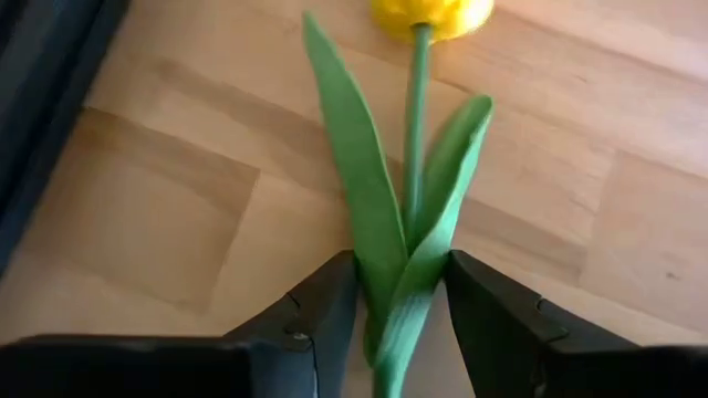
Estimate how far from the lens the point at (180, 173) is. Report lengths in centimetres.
about 12.1 centimetres
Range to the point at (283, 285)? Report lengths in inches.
about 4.5 inches
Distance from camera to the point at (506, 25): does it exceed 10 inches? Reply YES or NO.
NO
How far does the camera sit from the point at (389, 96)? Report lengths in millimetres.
about 122 millimetres
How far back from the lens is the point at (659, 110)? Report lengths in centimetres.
about 12.9 centimetres
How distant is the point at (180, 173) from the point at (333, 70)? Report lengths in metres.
about 0.062 metres
